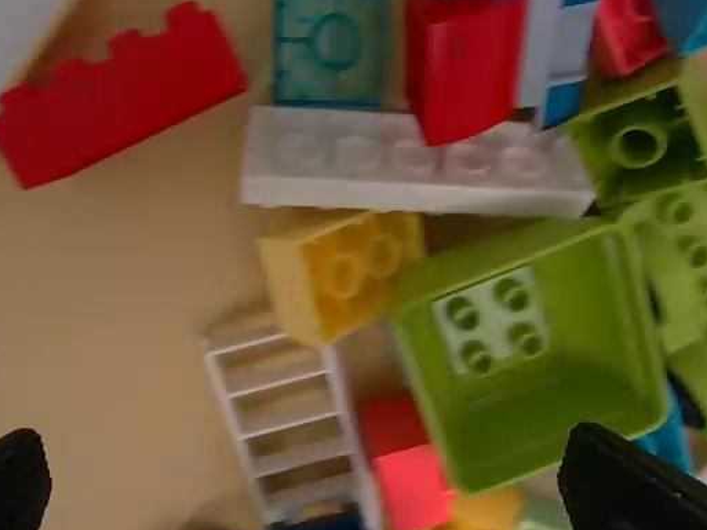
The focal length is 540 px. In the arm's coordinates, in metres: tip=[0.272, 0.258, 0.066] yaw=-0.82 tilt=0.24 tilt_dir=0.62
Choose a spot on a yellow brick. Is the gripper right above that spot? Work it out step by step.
Yellow brick: pixel (332, 277)
Spot straight below the gripper: (298, 336)
Gap right in the image ≈ 0.009 m
Gap up in the image ≈ 0.017 m
Image right, in the arm's axes = (cos(yaw), sin(yaw)) = (cos(-0.82), sin(-0.82)) = (0.682, -0.731)
Image up, in the arm's axes = (-sin(yaw), cos(yaw)) = (0.731, 0.682)
Move = gap right × image right + gap up × image up = 0.009 × (0.682, -0.731) + 0.017 × (0.731, 0.682) = (0.019, 0.005) m
Goal = tip + move = (0.272, 0.258) + (0.019, 0.005) = (0.291, 0.263) m
Length of the move = √(0.019² + 0.005²) = 0.01965 m
Lined up (within 0.02 m)? 0.01965 < 0.02, so yes
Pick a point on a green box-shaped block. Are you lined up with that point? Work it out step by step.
Green box-shaped block: pixel (539, 353)
Spot straight below the gripper: (298, 336)
Gap right in the image ≈ 0.075 m
Gap up in the image ≈ -0.010 m
Image right, in the arm's axes = (cos(yaw), sin(yaw)) = (cos(-0.82), sin(-0.82)) = (0.682, -0.731)
Image up, in the arm's axes = (-sin(yaw), cos(yaw)) = (0.731, 0.682)
Move = gap right × image right + gap up × image up = 0.075 × (0.682, -0.731) + (-0.010) × (0.731, 0.682) = (0.044, -0.062) m
Goal = tip + move = (0.272, 0.258) + (0.044, -0.062) = (0.316, 0.196) m
Length of the move = √(0.044² + (-0.062)²) = 0.076 m
Lined up (within 0.02 m)? 0.076 ≥ 0.02, so no
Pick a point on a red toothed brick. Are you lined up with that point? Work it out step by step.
Red toothed brick: pixel (120, 99)
Spot straight below the gripper: (298, 336)
Gap right in the image ≈ -0.045 m
Gap up in the image ≈ 0.065 m
Image right, in the arm's axes = (cos(yaw), sin(yaw)) = (cos(-0.82), sin(-0.82)) = (0.682, -0.731)
Image up, in the arm's axes = (-sin(yaw), cos(yaw)) = (0.731, 0.682)
Move = gap right × image right + gap up × image up = -0.045 × (0.682, -0.731) + 0.065 × (0.731, 0.682) = (0.017, 0.077) m
Goal = tip + move = (0.272, 0.258) + (0.017, 0.077) = (0.289, 0.335) m
Length of the move = √(0.017² + 0.077²) = 0.079 m
Lined up (within 0.02 m)? 0.079 ≥ 0.02, so no
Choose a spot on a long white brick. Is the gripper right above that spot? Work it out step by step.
Long white brick: pixel (416, 164)
Spot straight below the gripper: (298, 336)
Gap right in the image ≈ 0.033 m
Gap up in the image ≈ 0.049 m
Image right, in the arm's axes = (cos(yaw), sin(yaw)) = (cos(-0.82), sin(-0.82)) = (0.682, -0.731)
Image up, in the arm's axes = (-sin(yaw), cos(yaw)) = (0.731, 0.682)
Move = gap right × image right + gap up × image up = 0.033 × (0.682, -0.731) + 0.049 × (0.731, 0.682) = (0.058, 0.009) m
Goal = tip + move = (0.272, 0.258) + (0.058, 0.009) = (0.330, 0.267) m
Length of the move = √(0.058² + 0.009²) = 0.059 m
Lined up (within 0.02 m)? 0.059 ≥ 0.02, so no
